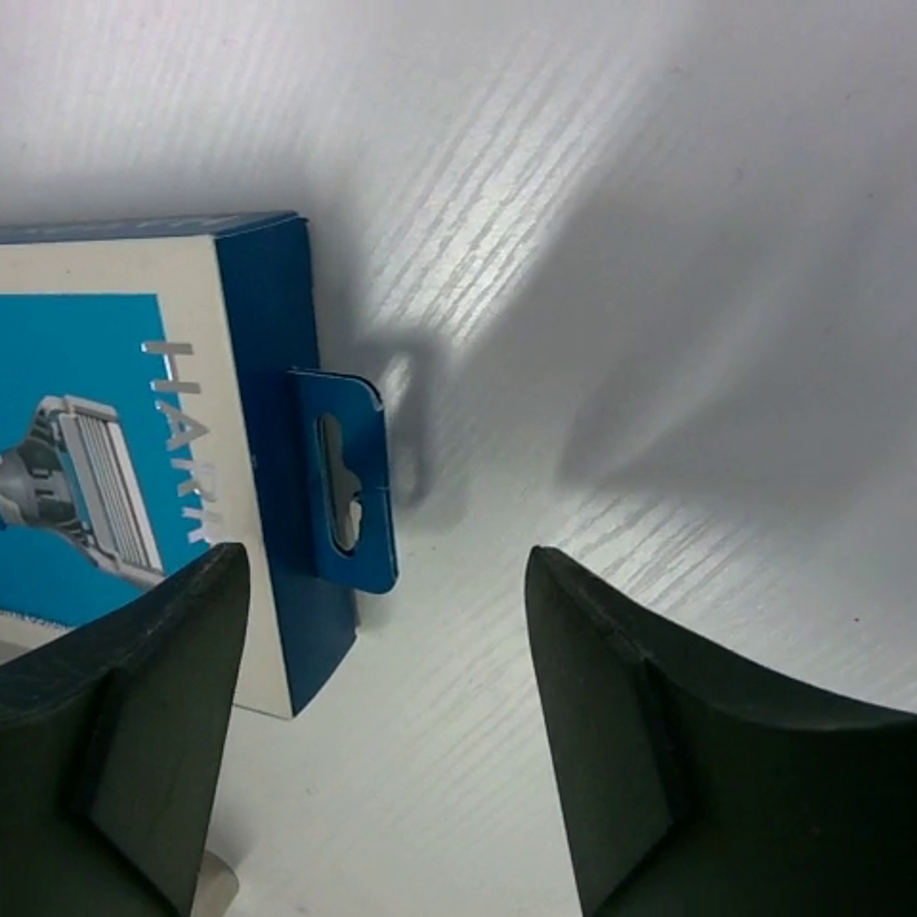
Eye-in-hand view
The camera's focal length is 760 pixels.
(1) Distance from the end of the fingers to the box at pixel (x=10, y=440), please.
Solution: Around 9.5 centimeters
